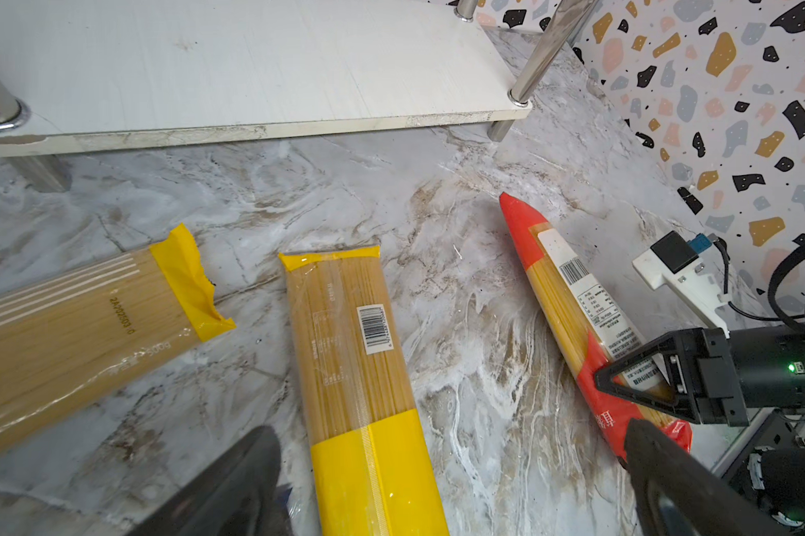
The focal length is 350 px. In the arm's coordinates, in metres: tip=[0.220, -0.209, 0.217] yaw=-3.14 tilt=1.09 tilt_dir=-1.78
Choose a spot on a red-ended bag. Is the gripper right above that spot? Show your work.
Red-ended bag: pixel (549, 264)
Where the gripper would land: (350, 478)
Gap right in the picture ≈ 0.167 m
Gap up in the picture ≈ 0.174 m
Picture right, in the arm's axes = (cos(yaw), sin(yaw)) = (cos(-3.14), sin(-3.14)) = (-1.000, -0.002)
Picture up, in the arm's axes = (-sin(yaw), cos(yaw)) = (0.002, -1.000)
Move = gap right * picture right + gap up * picture up = 0.167 * (-1.000, -0.002) + 0.174 * (0.002, -1.000) = (-0.167, -0.174) m
New position = tip + move = (0.220, -0.209) + (-0.167, -0.174) = (0.053, -0.383) m
Length of the move = sqrt((-0.167)^2 + (-0.174)^2) = 0.241 m
Lined up (within 0.02 m)? 0.241 >= 0.02, so no
